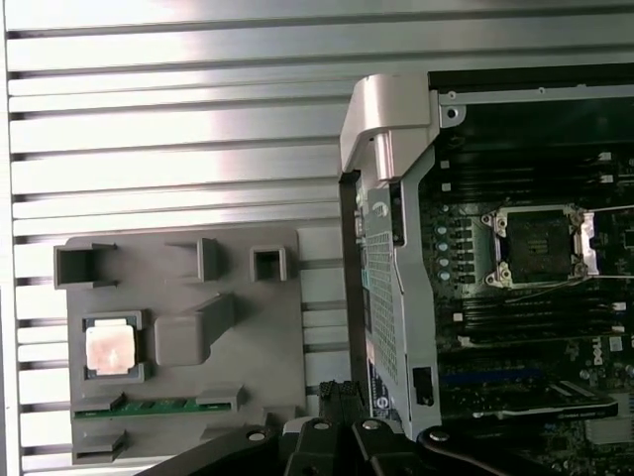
> how far away is the cpu socket located at [540, 244] from the camera in this shot
(in millimetres) Just the number.
360
> Which is closer: the point at [566, 79], the green memory stick located at [159, 407]?
point at [566, 79]
> From where this photo was taken, how far away is the point at [468, 355]? (in millimetres) Just the number.
356
> Find the depth of the point at [409, 30]. (in millimetres) Just the number.
386
> Give the 3D distance separating the cpu socket located at [540, 244] and the green memory stick located at [159, 407]. (in millimetres) Just the number.
375
